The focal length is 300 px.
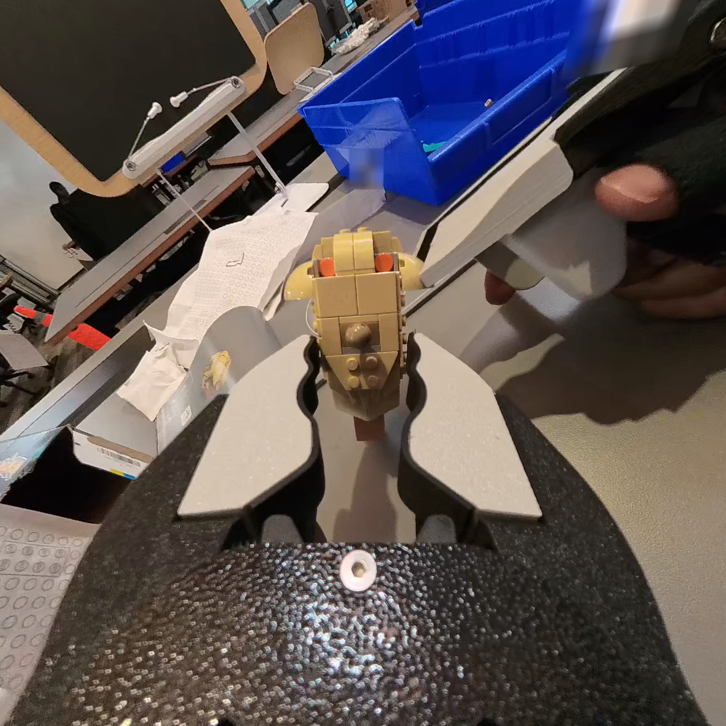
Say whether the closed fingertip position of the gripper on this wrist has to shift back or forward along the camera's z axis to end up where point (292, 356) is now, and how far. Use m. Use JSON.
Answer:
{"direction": "back", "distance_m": 0.034}

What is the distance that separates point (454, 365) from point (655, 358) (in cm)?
12.4

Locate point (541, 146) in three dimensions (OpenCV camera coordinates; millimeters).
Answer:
(55, -66, 93)

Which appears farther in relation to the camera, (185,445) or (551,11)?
(551,11)

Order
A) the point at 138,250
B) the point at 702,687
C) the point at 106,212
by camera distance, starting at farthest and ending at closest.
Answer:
the point at 106,212
the point at 138,250
the point at 702,687

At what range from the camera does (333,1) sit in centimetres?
212.3

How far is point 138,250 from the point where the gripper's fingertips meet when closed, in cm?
192.7

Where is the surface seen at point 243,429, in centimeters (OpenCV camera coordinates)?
(-3.1, 1.7, 7.9)

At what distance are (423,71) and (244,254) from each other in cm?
40.2

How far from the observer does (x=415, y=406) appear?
10.1 centimetres

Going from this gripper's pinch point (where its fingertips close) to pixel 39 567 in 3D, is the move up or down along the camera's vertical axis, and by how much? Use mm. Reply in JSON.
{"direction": "down", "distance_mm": 141}

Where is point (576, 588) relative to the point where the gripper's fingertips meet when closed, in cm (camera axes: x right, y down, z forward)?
(3.6, 4.8, -9.3)

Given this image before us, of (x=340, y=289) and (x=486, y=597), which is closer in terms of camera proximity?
(x=486, y=597)

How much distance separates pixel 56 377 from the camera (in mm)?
3269

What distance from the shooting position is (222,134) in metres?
2.03

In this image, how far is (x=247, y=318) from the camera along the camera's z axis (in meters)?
0.29

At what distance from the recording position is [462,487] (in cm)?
6.6

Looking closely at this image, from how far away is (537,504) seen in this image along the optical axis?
6.3 cm

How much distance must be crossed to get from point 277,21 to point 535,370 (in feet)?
9.18

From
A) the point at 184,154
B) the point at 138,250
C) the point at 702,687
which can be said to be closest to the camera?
the point at 702,687

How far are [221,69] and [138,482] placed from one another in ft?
1.96

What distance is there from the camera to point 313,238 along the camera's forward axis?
1.181 feet

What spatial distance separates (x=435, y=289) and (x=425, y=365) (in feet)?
0.51

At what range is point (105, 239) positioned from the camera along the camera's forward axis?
2115mm

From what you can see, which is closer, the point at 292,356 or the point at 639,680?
the point at 639,680

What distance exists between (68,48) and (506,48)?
1.725ft

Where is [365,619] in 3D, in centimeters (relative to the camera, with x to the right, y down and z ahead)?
(0.0, 3.7, 4.4)
